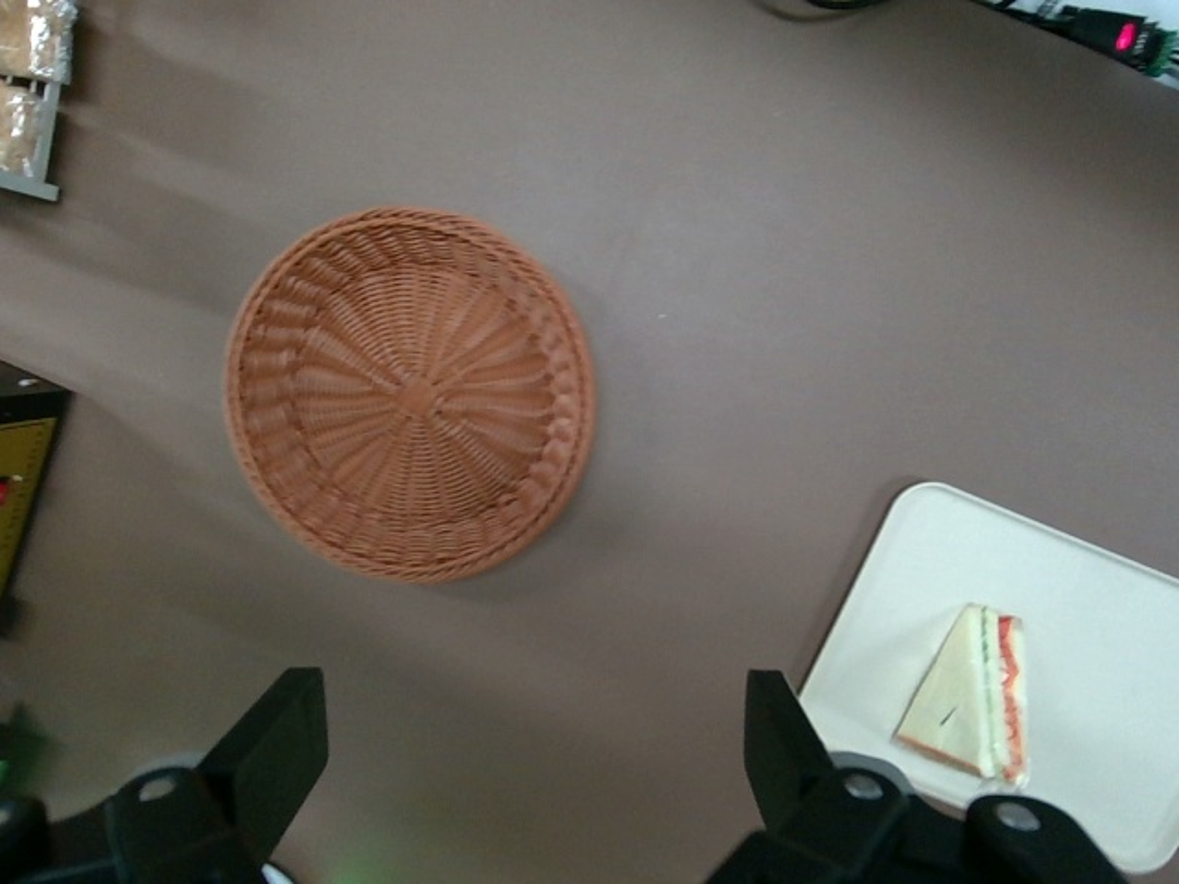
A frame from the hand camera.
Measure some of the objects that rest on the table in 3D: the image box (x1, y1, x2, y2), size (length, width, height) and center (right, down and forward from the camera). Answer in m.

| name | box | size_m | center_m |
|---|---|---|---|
| brown wicker basket | [227, 208, 595, 582] | [0.282, 0.282, 0.057] | [-0.141, -0.035, 0.583] |

